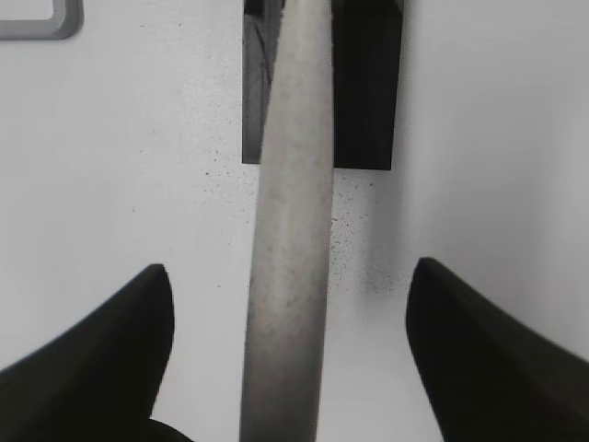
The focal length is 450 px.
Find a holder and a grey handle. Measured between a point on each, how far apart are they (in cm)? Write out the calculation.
Holder: pixel (368, 92), depth ≈ 22.5 cm
Grey handle: pixel (290, 184), depth ≈ 9.6 cm
Gap across the image ≈ 6.3 cm
Depth gap = 22.5 - 9.6 = 12.9 cm
Straight-line distance = √(gap across the image² + depth gap²) = √(6.3² + 12.9²) = 14.4 cm
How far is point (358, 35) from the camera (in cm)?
21.9
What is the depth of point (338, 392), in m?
0.26
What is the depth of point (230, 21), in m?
0.23
